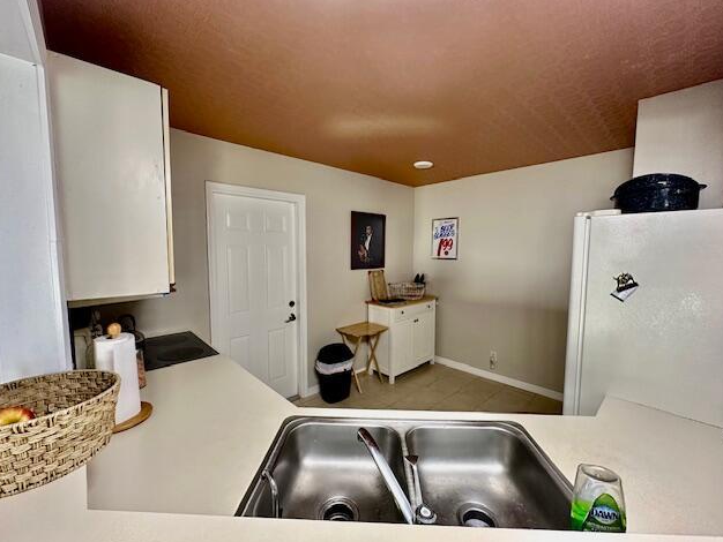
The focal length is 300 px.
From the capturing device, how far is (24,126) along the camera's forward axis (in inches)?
30.0

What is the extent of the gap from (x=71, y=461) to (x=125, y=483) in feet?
0.82

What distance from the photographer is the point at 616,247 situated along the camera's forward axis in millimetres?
1289

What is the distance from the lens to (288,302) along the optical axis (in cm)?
282

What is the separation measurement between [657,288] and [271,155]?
103 inches

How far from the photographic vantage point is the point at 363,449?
107 centimetres

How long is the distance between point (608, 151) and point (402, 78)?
6.97 ft

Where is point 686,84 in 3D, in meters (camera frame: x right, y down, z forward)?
(1.63, -0.94, 1.54)

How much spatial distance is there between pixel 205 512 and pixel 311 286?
229 centimetres

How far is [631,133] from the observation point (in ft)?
7.04

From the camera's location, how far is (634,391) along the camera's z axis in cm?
125

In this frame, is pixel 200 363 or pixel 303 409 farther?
pixel 200 363

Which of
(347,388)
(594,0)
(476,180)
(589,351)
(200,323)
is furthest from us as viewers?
(476,180)

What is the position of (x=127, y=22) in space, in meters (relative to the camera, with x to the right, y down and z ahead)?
(-0.87, -0.92, 1.13)

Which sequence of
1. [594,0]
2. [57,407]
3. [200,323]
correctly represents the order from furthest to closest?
[200,323] → [594,0] → [57,407]

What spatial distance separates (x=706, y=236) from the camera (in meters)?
1.10

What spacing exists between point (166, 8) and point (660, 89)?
2.28m

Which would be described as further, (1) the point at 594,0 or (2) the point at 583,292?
(2) the point at 583,292

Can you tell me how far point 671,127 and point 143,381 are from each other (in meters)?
2.88

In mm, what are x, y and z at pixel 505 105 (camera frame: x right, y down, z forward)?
(831, -958, 1765)

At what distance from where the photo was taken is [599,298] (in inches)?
52.7

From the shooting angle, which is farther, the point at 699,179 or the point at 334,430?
the point at 699,179

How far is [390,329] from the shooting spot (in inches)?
127
